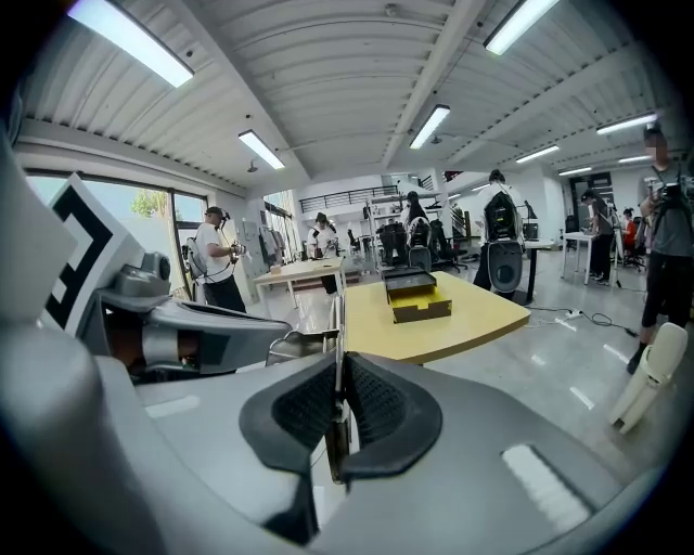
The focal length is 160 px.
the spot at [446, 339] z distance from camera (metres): 1.16
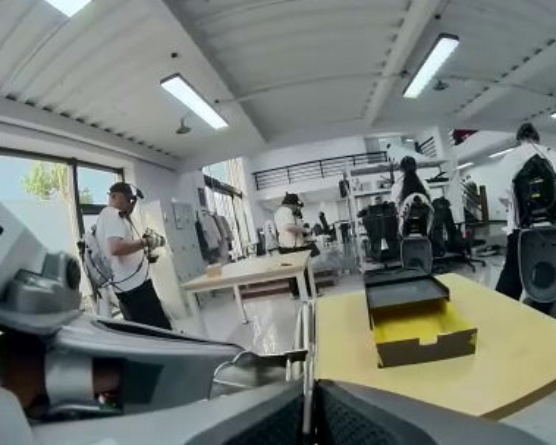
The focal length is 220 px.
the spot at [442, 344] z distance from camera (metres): 0.87
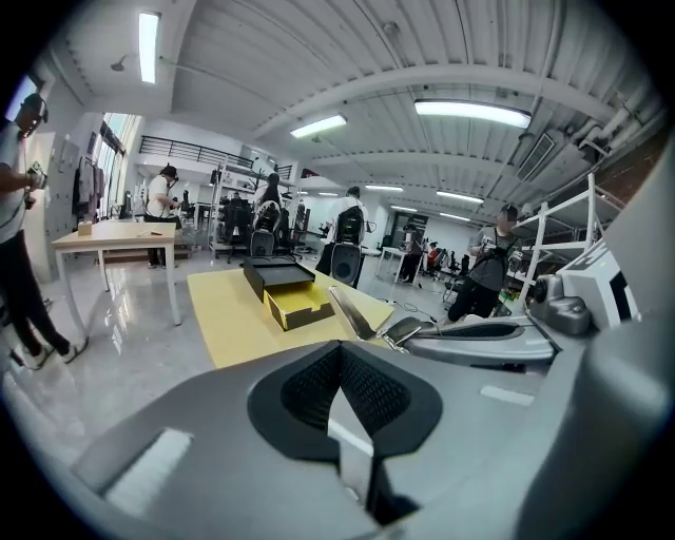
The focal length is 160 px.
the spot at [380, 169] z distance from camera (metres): 11.93
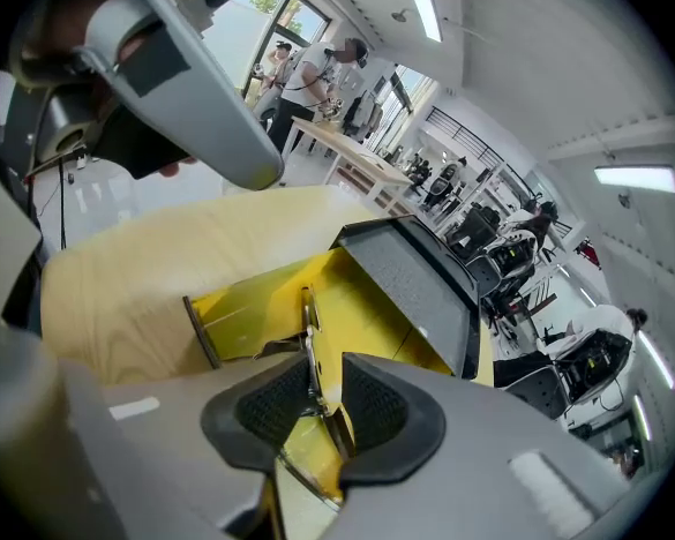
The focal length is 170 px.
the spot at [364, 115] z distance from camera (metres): 9.63
